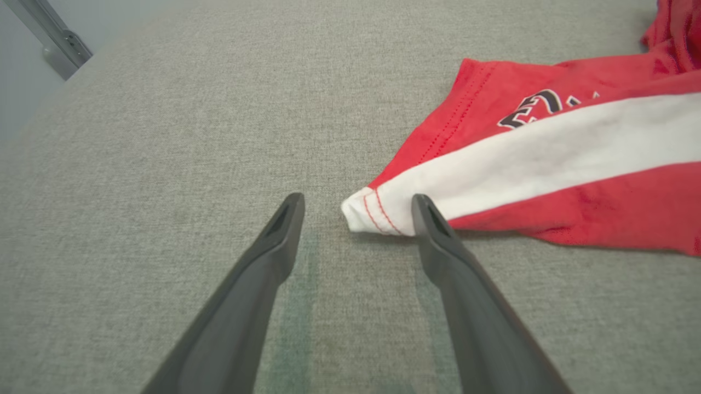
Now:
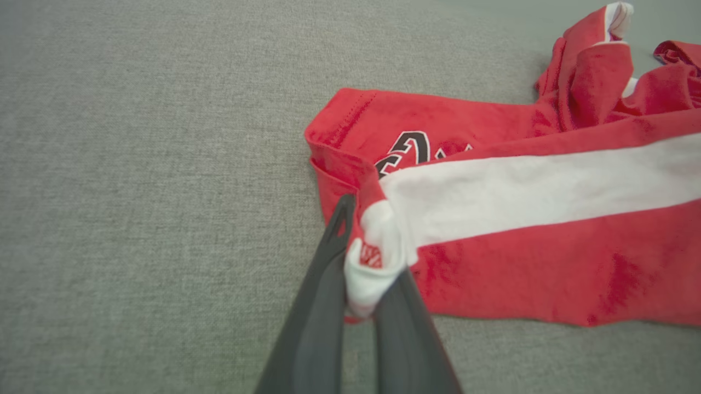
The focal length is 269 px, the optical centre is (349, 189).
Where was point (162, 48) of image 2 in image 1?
[294, 51]
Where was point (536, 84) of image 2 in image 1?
[644, 38]
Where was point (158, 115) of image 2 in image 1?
[307, 100]
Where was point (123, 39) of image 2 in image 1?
[262, 48]
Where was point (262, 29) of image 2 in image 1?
[367, 25]
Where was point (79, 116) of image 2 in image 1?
[250, 106]
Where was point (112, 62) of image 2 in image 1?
[260, 65]
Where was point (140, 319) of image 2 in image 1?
[331, 241]
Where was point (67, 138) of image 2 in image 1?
[246, 122]
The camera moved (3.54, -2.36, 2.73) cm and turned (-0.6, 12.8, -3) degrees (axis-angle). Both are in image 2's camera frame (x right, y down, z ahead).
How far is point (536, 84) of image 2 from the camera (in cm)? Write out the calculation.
Same point in image 1: (644, 38)
Lens distortion: too large to triangulate
Depth ~ 20.0 cm
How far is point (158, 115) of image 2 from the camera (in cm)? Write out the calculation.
Same point in image 1: (307, 100)
Lens distortion: small
Corrected for the turn = (307, 100) rotated by (0.6, -12.8, 3) degrees = (247, 87)
Disparity in x = 247 - 158 = 89 px
Pixels from centre = 247 - 349 = -102 px
Depth = (focal length * move right - pixels from centre * move ahead) / disparity = (269 * 3.54 - (-102) * 2.73) / 89 = (952.26 - (-278.46)) / 89 = 1230.72 / 89 = 13.8 cm
